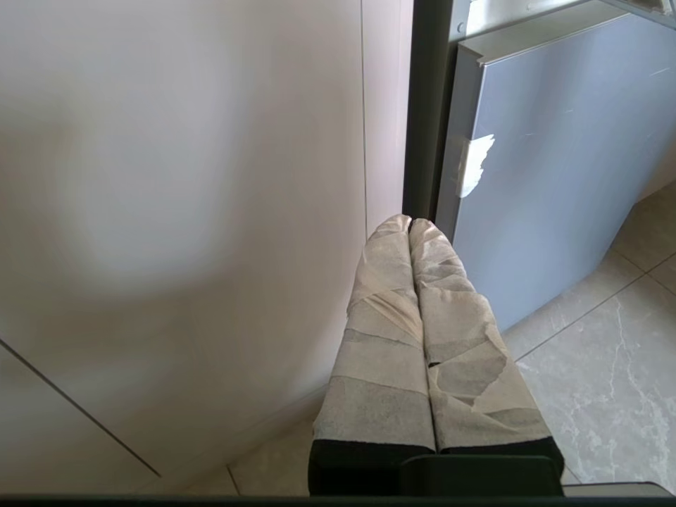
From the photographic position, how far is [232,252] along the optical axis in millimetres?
606

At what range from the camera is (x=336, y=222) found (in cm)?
67.7

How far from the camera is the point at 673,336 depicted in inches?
45.67

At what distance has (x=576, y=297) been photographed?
1.254m

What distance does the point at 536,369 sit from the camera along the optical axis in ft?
3.675

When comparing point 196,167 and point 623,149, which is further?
point 623,149

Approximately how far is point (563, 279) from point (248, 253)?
2.899 feet

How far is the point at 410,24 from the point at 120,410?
65.9 centimetres

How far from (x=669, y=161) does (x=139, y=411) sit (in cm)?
144.8

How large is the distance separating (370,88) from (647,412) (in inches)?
40.01

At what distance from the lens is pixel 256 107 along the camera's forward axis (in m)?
0.486

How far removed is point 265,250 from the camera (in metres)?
0.638

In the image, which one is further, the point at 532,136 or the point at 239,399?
the point at 239,399

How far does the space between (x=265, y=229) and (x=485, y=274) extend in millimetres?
462

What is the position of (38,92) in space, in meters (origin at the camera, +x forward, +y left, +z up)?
(0.380, 0.235, 0.126)

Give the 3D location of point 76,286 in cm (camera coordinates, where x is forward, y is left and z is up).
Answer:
(51.9, 28.3, -3.6)

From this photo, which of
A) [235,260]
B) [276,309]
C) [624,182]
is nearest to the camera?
[235,260]

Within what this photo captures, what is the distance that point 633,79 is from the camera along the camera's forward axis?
2.279 feet

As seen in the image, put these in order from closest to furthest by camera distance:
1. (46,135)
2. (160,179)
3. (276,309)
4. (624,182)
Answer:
1. (46,135)
2. (160,179)
3. (276,309)
4. (624,182)

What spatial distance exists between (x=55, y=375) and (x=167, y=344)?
132 millimetres

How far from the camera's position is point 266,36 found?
0.441 meters

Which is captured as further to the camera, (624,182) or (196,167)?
(624,182)

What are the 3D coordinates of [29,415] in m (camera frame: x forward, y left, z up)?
(0.608, 0.389, -0.205)
